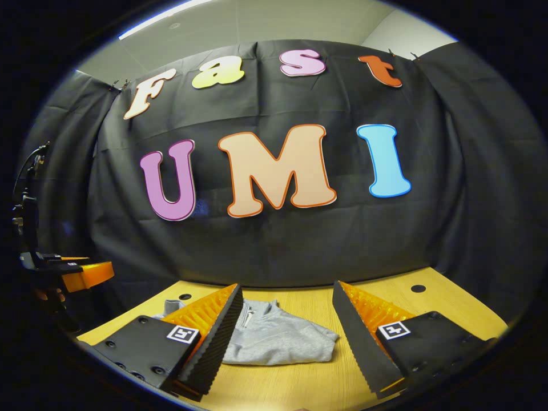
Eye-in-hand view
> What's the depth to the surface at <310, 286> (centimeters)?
Somewhere near 61.4 cm.
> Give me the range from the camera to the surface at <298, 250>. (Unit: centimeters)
I'd say 56.0 cm.
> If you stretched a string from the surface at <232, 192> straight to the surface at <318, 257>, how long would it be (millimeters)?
Somewhere around 365 mm.
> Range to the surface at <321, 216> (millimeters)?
548 mm from the camera.
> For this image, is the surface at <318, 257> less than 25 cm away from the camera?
No.
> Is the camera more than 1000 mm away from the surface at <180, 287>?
No.
